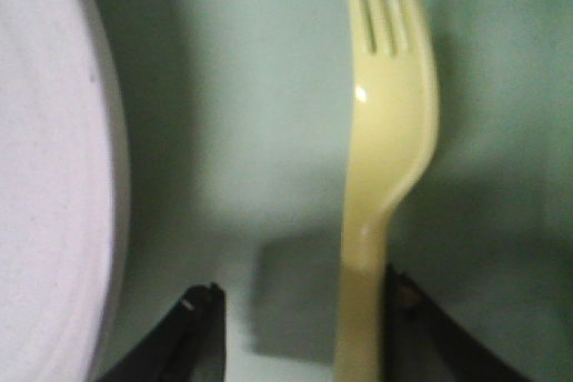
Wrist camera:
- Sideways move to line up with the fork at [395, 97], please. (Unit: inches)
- Right: 0.8 in.
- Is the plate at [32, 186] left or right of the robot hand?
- Left.
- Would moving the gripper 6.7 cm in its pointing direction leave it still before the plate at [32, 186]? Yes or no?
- No.
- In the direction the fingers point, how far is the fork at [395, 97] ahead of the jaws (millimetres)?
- 17 mm.
